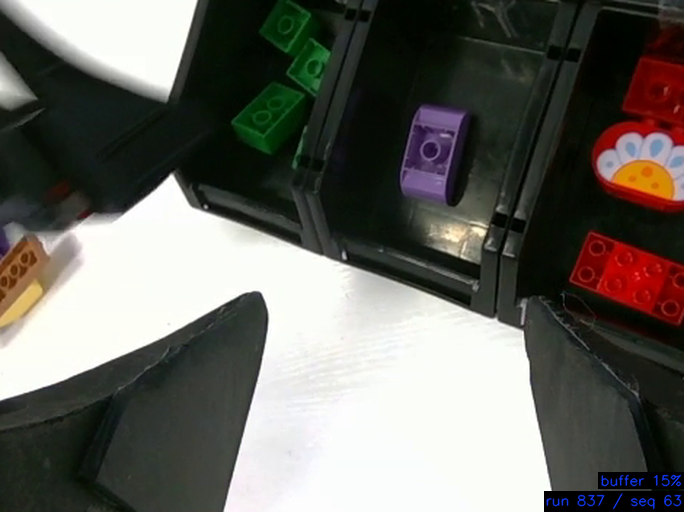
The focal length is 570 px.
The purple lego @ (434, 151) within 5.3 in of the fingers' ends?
no
